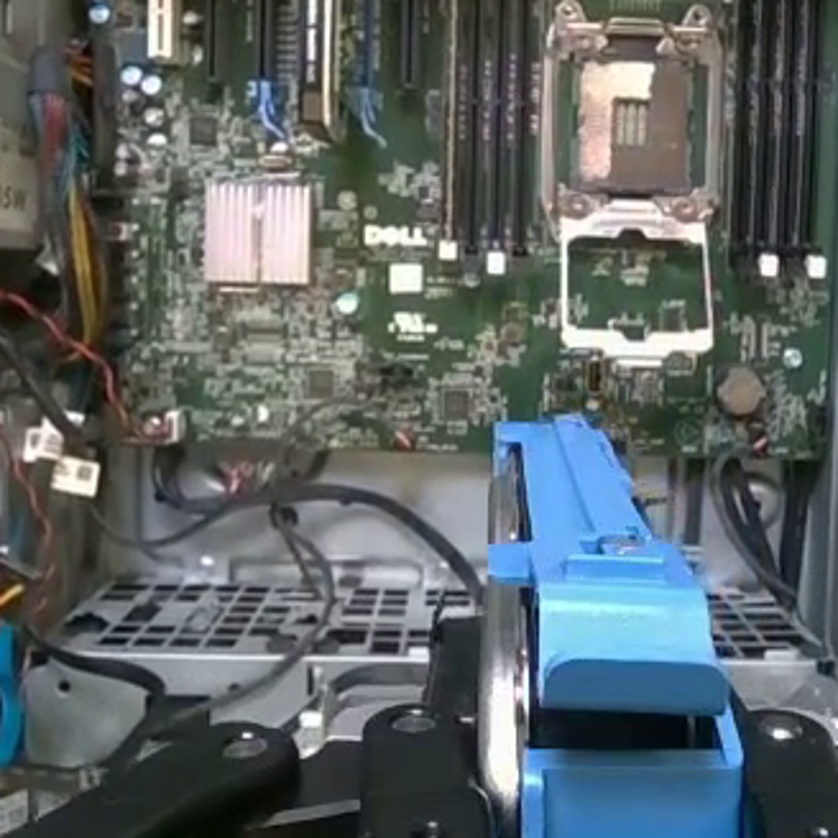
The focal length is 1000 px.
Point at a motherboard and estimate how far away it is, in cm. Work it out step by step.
Position in the image: (468, 47)
Edge pixels: (97, 88), (835, 99)
Span in pixels = sqrt((835 - 97)**2 + (99 - 88)**2) = 738 px
Physical span ~ 31.5 cm
Distance = focal length * physical span / span in pixels = 1000 * 31.5 / 738 = 42.7 cm
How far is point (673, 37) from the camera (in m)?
0.426
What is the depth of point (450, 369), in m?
0.436
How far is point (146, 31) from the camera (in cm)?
41.7
